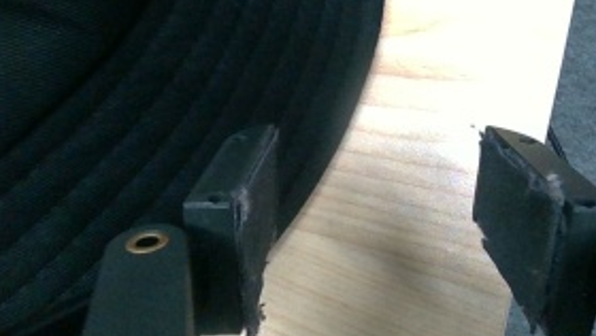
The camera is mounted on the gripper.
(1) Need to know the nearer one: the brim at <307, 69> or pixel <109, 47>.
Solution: Pixel <109, 47>
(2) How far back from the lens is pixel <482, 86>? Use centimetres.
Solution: 14.5cm
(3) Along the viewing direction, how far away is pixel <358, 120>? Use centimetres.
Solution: 14.4cm
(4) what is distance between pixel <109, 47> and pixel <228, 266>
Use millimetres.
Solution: 65mm
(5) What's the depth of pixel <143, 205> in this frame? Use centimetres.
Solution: 11.5cm
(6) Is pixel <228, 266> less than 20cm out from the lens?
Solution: Yep
